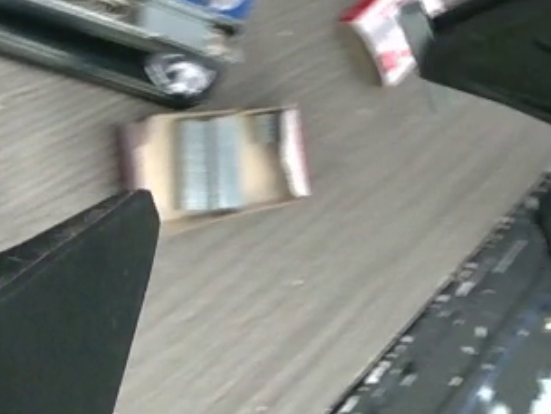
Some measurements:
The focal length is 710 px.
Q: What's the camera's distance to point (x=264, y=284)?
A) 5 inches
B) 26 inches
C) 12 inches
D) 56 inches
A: C) 12 inches
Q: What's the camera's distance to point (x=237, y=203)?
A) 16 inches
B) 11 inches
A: B) 11 inches
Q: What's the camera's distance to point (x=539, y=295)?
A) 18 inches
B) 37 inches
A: A) 18 inches
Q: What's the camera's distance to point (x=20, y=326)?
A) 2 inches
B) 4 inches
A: B) 4 inches
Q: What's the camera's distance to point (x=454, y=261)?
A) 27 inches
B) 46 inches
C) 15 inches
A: C) 15 inches
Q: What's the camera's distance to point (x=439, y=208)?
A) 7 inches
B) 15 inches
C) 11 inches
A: B) 15 inches
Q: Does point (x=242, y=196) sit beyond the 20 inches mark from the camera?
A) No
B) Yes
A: A) No
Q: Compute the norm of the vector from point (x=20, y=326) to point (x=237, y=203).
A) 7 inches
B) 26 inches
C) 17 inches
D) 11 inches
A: A) 7 inches
